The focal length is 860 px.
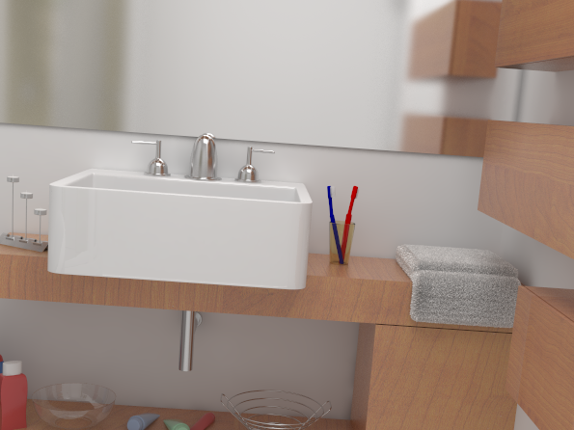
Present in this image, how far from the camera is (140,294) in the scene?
2.31 metres

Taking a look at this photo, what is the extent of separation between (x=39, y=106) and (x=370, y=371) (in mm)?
1262

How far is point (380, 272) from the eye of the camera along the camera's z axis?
8.00 ft

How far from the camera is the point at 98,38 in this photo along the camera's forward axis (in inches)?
101

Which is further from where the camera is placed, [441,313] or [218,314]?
[218,314]

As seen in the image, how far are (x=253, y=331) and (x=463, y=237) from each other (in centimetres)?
72

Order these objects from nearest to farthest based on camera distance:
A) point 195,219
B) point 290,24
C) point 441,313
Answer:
1. point 195,219
2. point 441,313
3. point 290,24

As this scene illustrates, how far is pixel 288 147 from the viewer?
2.63m

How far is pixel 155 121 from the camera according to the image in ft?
8.54

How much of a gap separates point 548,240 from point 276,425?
115cm

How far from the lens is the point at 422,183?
265 cm

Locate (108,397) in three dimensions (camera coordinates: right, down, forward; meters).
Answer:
(-0.55, 0.56, 2.60)

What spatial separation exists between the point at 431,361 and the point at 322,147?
0.73 m

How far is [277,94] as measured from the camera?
2.60 m

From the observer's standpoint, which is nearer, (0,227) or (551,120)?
(551,120)

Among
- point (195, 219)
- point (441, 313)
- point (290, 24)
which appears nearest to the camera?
point (195, 219)

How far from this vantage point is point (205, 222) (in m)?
2.10

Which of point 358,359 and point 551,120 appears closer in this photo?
point 551,120

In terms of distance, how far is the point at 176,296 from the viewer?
2318 mm

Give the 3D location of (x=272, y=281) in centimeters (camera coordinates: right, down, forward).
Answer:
(-4, 17, 213)

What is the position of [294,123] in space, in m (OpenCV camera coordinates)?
(0.02, -0.27, 2.61)

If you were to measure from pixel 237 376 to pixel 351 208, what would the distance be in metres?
0.67

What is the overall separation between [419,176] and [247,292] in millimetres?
694
